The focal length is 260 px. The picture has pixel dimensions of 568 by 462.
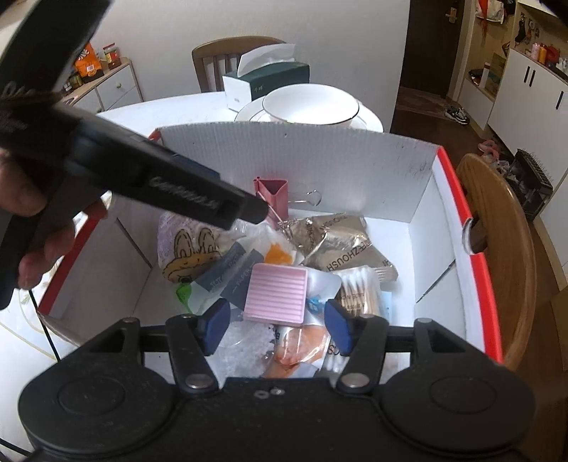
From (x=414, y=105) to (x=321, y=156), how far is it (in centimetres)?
248.2

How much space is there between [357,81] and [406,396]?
49.55 inches

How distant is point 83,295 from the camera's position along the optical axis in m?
0.158

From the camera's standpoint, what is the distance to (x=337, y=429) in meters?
0.042

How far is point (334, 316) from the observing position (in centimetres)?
10.7

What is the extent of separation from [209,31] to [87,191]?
1177 millimetres

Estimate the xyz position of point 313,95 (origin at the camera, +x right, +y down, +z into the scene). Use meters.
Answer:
(0.046, -0.194, 0.308)

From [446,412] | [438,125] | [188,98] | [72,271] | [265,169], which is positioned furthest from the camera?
[438,125]

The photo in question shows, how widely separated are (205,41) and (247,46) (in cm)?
21.0

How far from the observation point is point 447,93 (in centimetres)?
212.5

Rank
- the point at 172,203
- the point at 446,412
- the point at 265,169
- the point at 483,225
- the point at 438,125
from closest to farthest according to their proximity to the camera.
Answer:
the point at 446,412
the point at 172,203
the point at 265,169
the point at 483,225
the point at 438,125

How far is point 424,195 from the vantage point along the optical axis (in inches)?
9.17

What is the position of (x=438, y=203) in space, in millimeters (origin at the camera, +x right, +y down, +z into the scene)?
(137, -34, 195)

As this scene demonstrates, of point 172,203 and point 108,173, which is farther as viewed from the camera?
point 172,203

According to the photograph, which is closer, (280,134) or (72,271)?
(72,271)

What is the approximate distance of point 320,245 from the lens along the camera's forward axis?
8.23 inches

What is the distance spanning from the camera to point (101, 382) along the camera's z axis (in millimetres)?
46

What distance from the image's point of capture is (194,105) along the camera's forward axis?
0.491 meters

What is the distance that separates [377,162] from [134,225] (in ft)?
0.760

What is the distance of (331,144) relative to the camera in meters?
0.221

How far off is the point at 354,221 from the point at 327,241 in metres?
0.035

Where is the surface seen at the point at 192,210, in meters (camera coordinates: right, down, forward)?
(-0.038, -0.014, 0.111)

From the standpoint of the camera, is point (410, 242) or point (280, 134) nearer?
point (280, 134)
